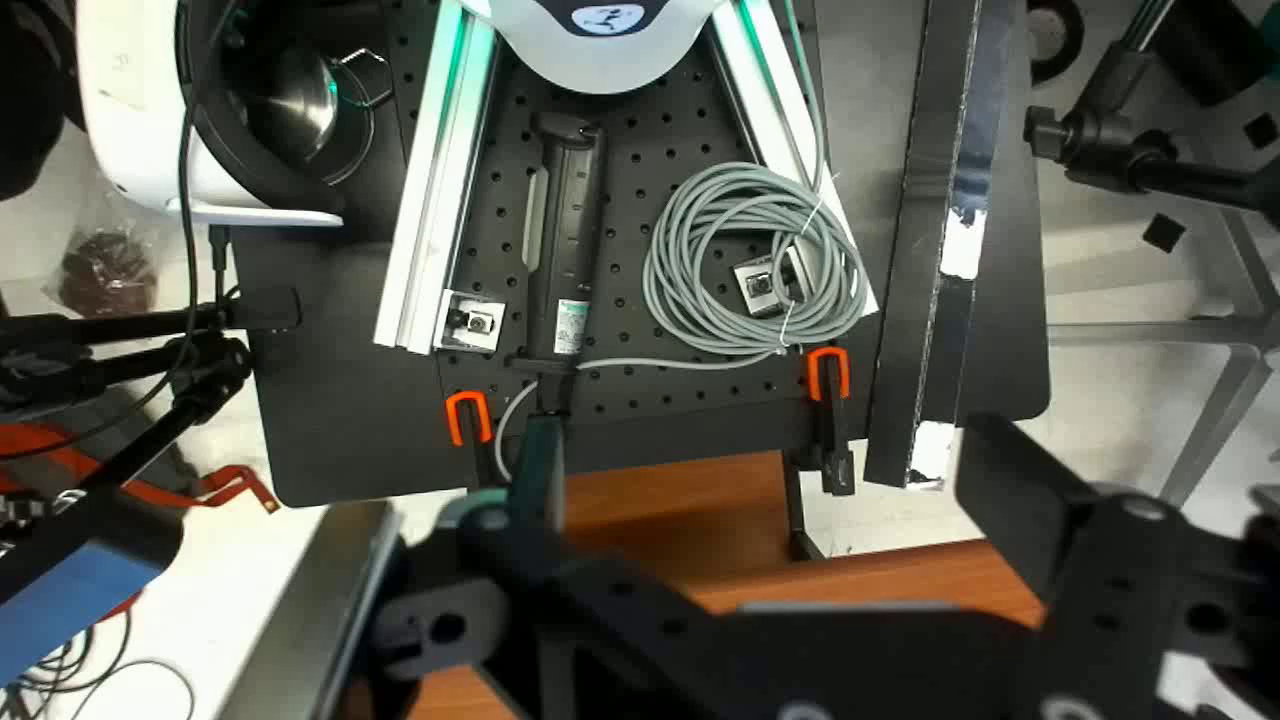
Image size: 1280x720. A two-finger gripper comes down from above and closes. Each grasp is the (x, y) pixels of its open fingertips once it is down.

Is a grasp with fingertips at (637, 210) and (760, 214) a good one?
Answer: No

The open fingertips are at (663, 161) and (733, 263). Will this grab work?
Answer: Yes

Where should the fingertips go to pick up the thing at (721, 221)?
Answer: [[726, 151], [736, 245]]

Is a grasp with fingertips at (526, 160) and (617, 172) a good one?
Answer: No

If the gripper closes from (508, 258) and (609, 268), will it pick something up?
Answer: Yes

